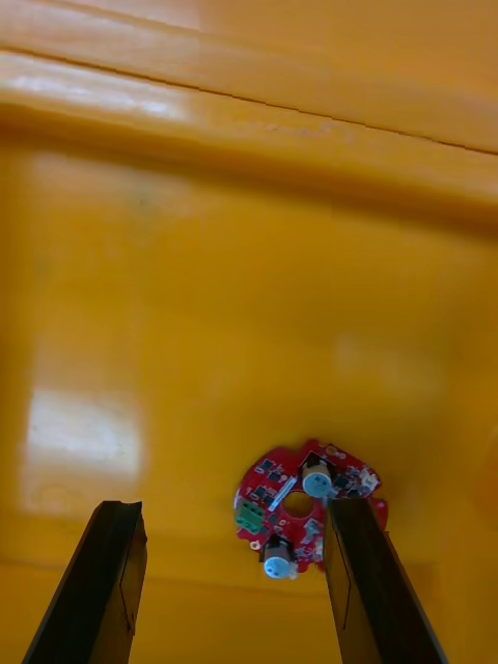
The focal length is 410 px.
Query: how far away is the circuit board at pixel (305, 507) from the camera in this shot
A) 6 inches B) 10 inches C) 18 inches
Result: B) 10 inches
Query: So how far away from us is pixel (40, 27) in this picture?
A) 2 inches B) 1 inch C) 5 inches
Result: C) 5 inches
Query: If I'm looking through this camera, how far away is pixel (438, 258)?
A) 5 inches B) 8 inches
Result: B) 8 inches
